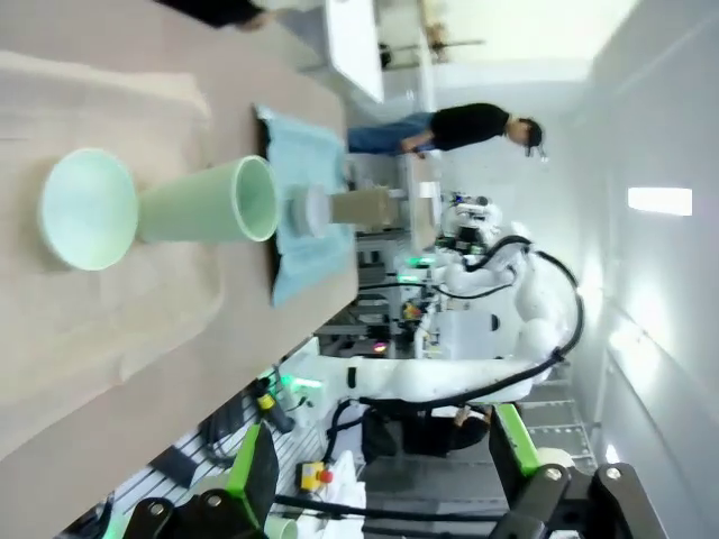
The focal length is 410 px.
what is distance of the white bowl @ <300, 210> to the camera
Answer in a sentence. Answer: From the lens, the white bowl @ <300, 210> is about 868 mm away.
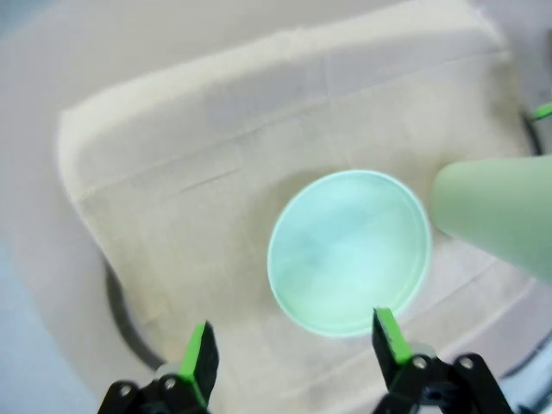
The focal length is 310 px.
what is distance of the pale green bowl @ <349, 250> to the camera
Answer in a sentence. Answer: From the lens, the pale green bowl @ <349, 250> is about 251 mm away.
